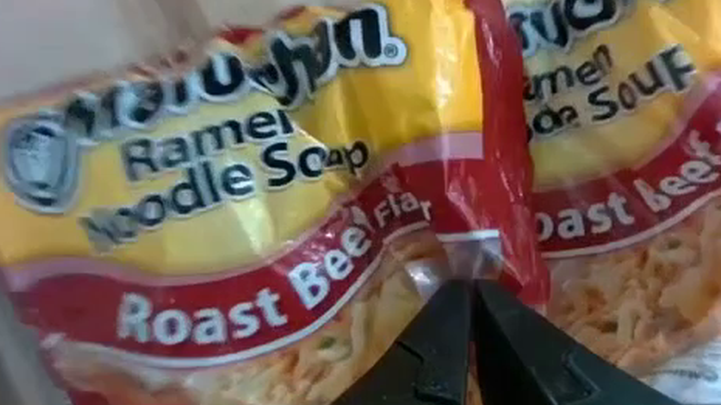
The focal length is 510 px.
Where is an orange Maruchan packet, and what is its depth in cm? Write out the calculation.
Position in the image: (203, 199)
Edge pixels: (15, 300), (520, 140)
Size in pixels = √((520 − 15)² + (300 − 140)²) = 530 px
Actual size ≈ 10.9 cm
Distance = focal length × actual size / size in pixels = 510 × 10.9 / 530 = 10.5 cm
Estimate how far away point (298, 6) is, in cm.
14.8
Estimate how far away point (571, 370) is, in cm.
6.8
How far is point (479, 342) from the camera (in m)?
0.095
